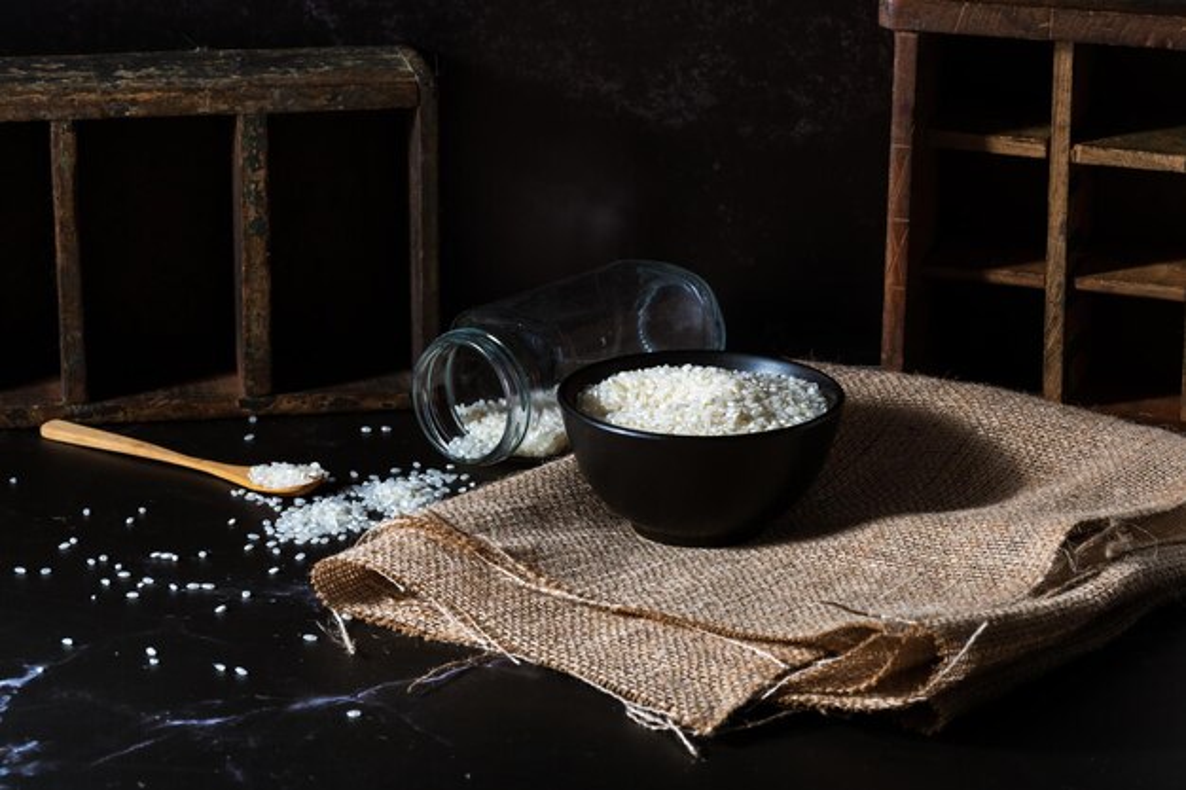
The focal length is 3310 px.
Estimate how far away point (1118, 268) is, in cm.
155.4
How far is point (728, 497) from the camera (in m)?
1.387
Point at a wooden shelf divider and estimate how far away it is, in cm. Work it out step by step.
Pixel: (252, 258)
Edge pixels: (252, 114), (252, 395)
Span in pixels = 395 − 114 = 281 px
Physical span ≈ 13.4 cm
Distance from the camera = focal length × physical span ÷ span in pixels = 3310 × 13.4 ÷ 281 = 157.8 cm
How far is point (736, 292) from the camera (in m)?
1.729
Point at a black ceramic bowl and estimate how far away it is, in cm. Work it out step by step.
Pixel: (700, 465)
Edge pixels: (575, 453), (825, 457)
Span in pixels = √((825 − 575)² + (457 − 453)²) = 250 px
Physical span ≈ 10.5 cm
Distance from the camera = focal length × physical span ÷ span in pixels = 3310 × 10.5 ÷ 250 = 139.0 cm
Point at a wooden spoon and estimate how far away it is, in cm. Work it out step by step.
Pixel: (165, 455)
Edge pixels: (42, 425), (315, 487)
Span in pixels = √((315 − 42)² + (487 − 425)²) = 280 px
Physical span ≈ 13.3 cm
Distance from the camera = focal length × physical span ÷ span in pixels = 3310 × 13.3 ÷ 280 = 157.2 cm
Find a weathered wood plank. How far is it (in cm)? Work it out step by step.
Pixel: (1058, 224)
Edge pixels: (1054, 398), (1061, 42)
Span in pixels = √((1061 − 1054)² + (398 − 42)²) = 356 px
Physical span ≈ 16.4 cm
Distance from the camera = focal length × physical span ÷ span in pixels = 3310 × 16.4 ÷ 356 = 152.5 cm
